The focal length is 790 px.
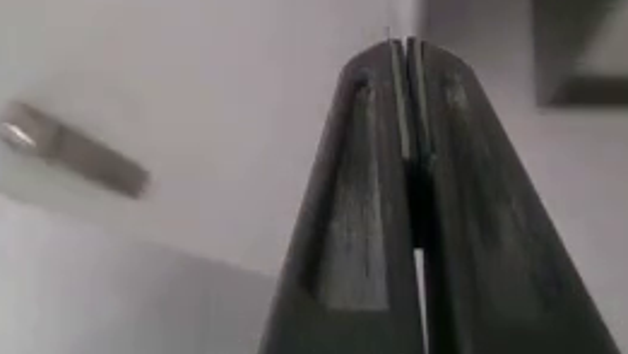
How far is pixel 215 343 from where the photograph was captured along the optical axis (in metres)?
1.10

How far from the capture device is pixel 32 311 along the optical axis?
1141 millimetres

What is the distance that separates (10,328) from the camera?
1143mm

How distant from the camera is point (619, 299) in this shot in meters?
1.05

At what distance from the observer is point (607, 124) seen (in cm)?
107.9

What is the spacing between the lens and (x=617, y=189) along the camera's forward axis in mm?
1068

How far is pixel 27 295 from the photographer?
1143mm

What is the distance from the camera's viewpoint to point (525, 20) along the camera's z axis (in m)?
1.10

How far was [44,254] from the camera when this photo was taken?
3.754 ft
